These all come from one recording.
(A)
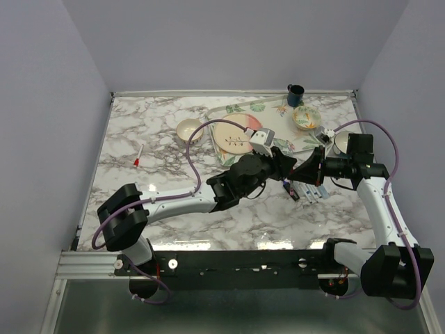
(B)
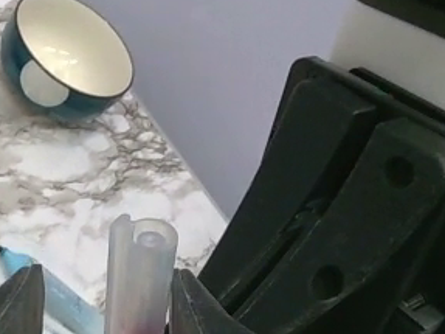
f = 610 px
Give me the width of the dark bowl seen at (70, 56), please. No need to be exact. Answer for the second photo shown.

11cm

